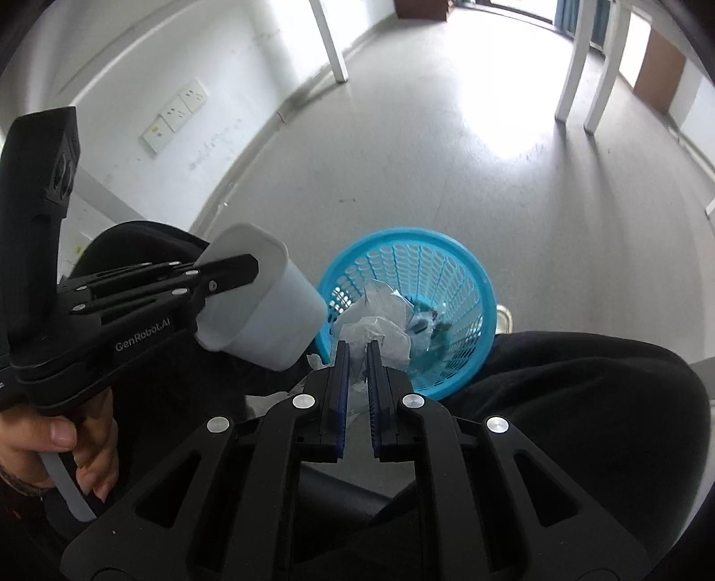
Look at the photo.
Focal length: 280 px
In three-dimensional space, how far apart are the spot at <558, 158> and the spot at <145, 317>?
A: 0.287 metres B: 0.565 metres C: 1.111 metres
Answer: C
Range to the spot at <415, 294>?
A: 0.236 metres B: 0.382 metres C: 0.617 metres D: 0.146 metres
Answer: C
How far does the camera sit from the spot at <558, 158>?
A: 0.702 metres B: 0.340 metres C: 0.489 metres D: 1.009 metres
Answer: A
